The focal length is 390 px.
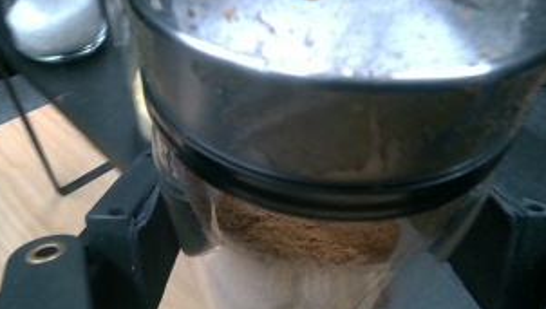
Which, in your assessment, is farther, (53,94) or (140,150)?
(53,94)

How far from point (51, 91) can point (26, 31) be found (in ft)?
0.135

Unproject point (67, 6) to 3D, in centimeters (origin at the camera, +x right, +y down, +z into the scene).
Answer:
(-13.0, -9.4, 24.3)

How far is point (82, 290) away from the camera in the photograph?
2.23 inches

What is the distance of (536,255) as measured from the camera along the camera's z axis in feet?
0.235

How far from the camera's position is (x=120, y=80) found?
0.259 meters

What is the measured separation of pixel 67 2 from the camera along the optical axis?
0.242m

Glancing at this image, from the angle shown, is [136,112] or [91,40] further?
[91,40]

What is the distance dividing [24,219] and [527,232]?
465mm

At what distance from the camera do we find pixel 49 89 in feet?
0.809

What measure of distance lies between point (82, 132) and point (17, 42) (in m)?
0.089

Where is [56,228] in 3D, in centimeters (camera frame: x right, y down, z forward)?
(-22.5, 7.7, 40.9)

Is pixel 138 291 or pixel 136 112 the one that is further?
pixel 136 112

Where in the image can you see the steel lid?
(348, 58)

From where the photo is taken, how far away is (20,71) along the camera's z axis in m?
0.262

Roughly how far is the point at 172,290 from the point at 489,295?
1.123 feet

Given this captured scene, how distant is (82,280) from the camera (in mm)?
58

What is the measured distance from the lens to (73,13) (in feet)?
0.809
